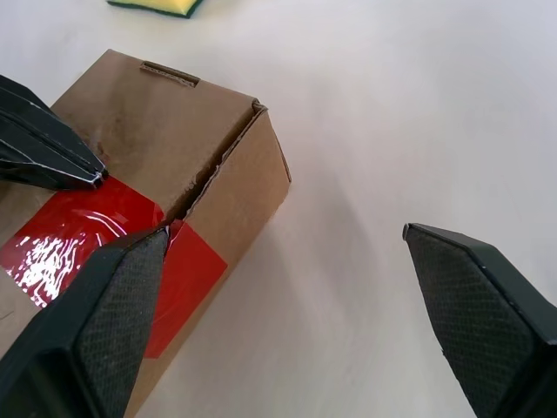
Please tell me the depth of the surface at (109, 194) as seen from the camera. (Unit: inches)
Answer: About 4.6 in
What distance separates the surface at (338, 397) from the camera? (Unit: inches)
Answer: About 4.8 in
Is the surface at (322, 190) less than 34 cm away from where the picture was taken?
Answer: Yes
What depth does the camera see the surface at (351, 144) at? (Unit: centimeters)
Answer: About 17.0 cm
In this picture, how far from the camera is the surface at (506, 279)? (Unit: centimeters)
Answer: About 6.5 cm
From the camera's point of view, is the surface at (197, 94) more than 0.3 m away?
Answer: No
